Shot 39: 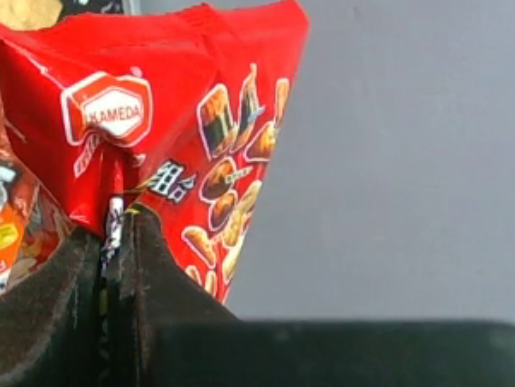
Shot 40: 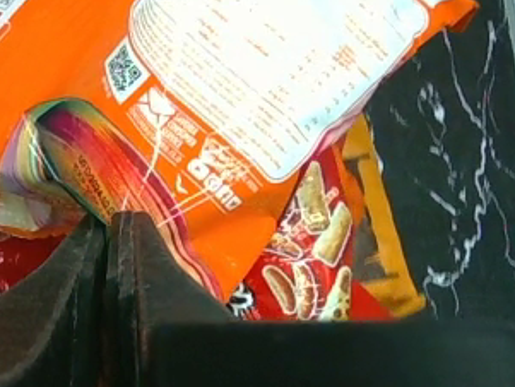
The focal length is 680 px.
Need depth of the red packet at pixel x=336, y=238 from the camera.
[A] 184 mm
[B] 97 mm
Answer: A
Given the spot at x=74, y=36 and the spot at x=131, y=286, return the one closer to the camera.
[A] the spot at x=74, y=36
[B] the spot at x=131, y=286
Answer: B
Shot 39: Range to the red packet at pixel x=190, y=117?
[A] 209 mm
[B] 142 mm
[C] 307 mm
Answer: B
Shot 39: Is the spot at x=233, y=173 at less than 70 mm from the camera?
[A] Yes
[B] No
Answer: B
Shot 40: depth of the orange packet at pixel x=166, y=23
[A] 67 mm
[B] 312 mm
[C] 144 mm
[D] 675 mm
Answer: C
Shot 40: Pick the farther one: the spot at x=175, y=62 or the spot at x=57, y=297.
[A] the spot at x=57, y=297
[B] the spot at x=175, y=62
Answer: B
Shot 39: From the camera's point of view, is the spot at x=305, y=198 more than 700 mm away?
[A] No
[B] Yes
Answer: A
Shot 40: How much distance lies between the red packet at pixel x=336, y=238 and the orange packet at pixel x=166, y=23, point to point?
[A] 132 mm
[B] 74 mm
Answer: B
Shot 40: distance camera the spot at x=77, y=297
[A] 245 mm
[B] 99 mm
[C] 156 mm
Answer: B
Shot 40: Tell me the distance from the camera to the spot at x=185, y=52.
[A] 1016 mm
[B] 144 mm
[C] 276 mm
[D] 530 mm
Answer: B
